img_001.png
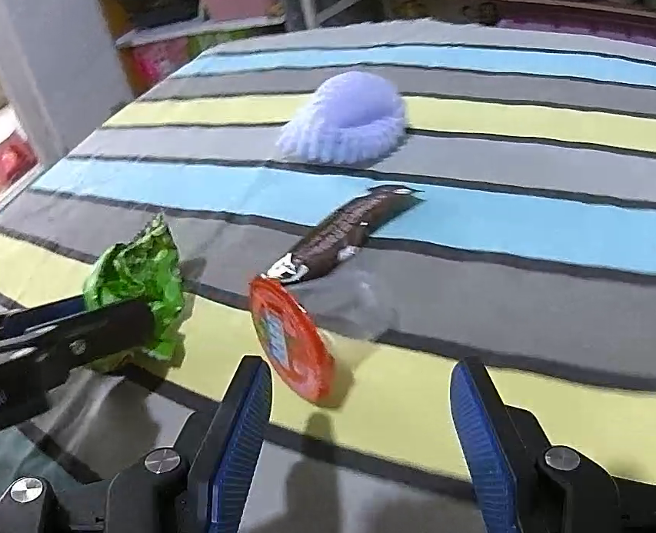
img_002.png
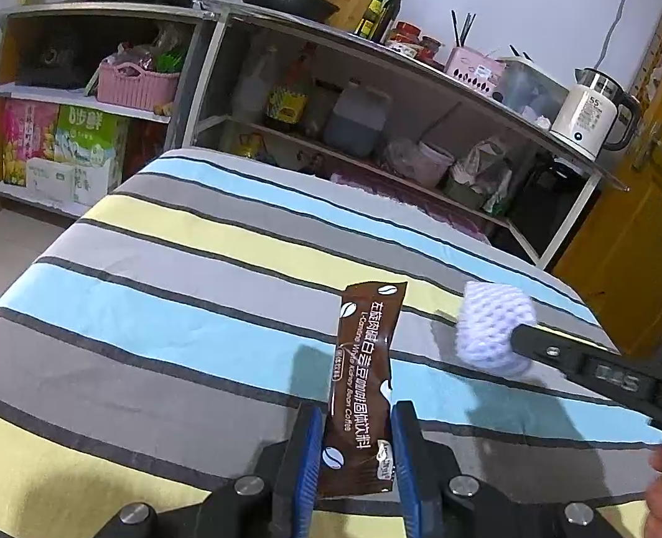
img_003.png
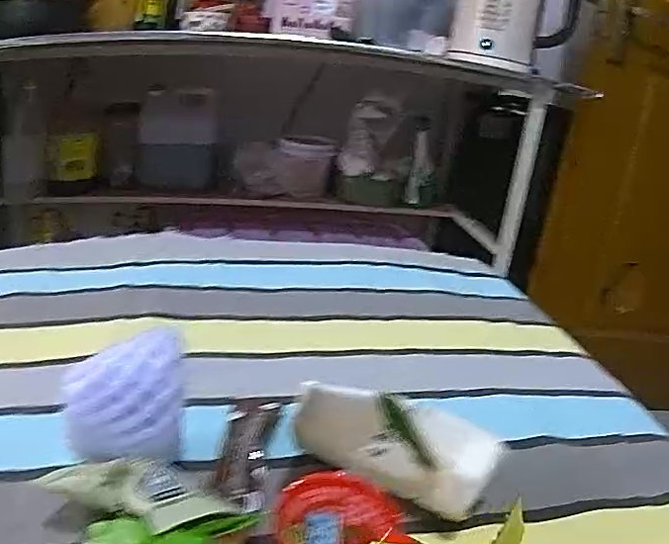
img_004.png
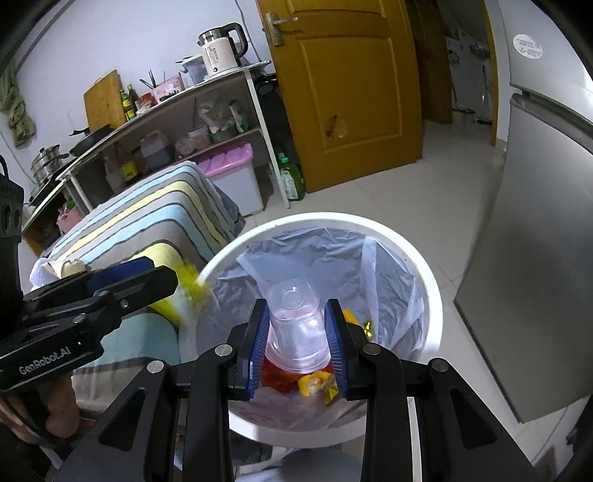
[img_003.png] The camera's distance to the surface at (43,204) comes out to one hundred twenty-four centimetres.
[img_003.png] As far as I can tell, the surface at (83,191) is one hundred twenty-one centimetres from the camera.
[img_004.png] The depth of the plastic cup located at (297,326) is thirteen centimetres.
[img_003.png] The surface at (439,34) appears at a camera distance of one hundred fourteen centimetres.
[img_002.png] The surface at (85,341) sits sixteen centimetres from the camera.
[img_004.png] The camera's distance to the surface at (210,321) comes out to twenty-three centimetres.
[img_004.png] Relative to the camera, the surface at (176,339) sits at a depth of seventeen centimetres.
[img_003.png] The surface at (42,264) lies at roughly forty-seven centimetres from the camera.
